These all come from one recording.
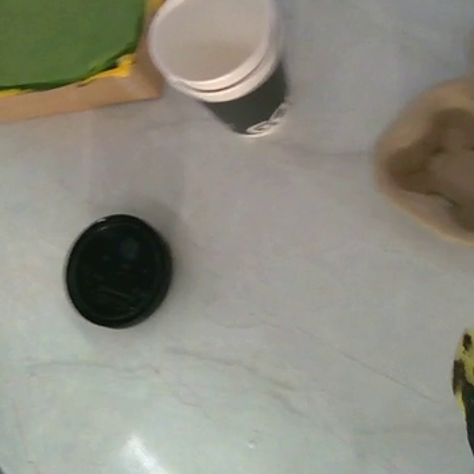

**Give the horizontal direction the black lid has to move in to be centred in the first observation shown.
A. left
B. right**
B

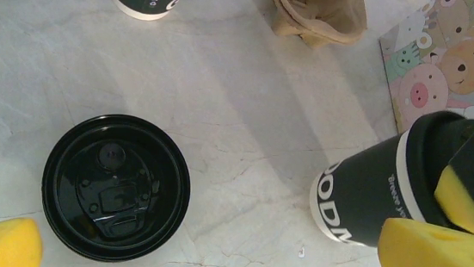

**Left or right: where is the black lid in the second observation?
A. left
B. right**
A

